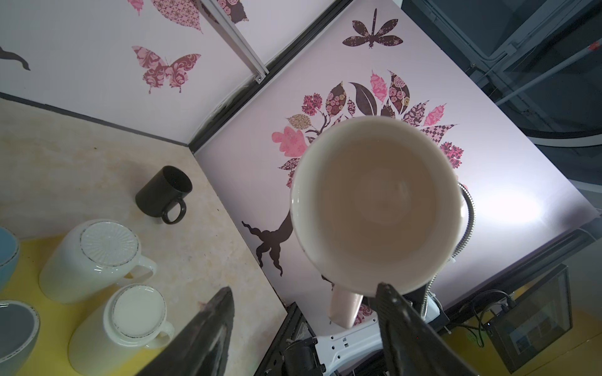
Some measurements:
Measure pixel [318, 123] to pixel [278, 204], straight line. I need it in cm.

The distance is about 33.3cm.

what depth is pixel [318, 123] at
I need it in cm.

Its depth is about 81.4cm.

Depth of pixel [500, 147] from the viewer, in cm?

The camera is 66.8cm from pixel [500, 147].

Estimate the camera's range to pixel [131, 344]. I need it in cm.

Its depth is about 27.6cm.

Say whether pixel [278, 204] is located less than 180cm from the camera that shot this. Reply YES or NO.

YES

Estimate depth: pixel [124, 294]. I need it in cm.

It's about 29.7cm away.

